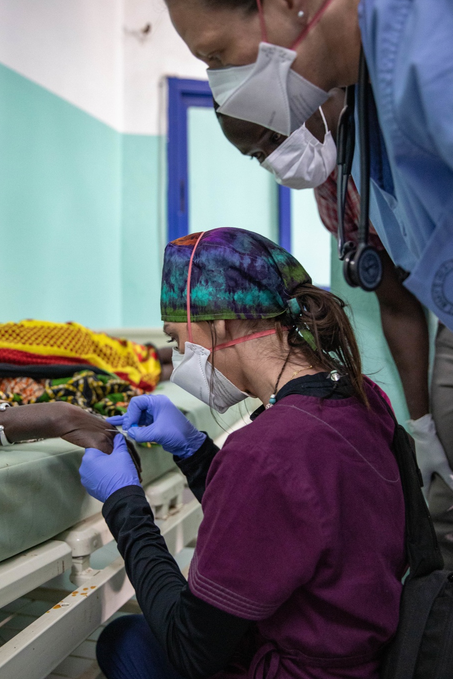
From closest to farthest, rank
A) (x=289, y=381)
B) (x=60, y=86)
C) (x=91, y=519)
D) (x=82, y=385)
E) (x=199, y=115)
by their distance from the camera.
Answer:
(x=289, y=381) → (x=91, y=519) → (x=82, y=385) → (x=60, y=86) → (x=199, y=115)

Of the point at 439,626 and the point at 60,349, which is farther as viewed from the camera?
the point at 60,349

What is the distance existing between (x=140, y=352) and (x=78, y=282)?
47.4 inches

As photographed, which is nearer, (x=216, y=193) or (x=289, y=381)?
(x=289, y=381)

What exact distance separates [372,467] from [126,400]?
104 cm

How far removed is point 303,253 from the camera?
3941 mm

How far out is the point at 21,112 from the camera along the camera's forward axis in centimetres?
284

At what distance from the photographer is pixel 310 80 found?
0.77 m

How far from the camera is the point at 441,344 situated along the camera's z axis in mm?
1488

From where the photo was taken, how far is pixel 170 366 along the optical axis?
2677 millimetres

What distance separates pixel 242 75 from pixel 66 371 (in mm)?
1137

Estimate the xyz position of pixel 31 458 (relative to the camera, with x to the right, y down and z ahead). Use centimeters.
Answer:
(-37, 23, 107)

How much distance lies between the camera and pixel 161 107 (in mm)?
3929

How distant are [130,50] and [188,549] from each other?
335 centimetres

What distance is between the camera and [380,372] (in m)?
1.73

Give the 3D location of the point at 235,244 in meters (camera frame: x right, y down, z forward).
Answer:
(0.01, -0.16, 0.95)

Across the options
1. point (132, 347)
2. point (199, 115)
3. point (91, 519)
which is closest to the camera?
point (91, 519)

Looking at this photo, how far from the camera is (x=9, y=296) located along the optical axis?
280cm

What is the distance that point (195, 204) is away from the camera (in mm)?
3954

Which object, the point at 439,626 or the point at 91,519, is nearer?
the point at 439,626

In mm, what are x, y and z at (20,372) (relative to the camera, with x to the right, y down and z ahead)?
(-603, 97, 1648)

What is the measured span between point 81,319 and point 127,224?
83 centimetres

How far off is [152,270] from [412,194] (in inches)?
128
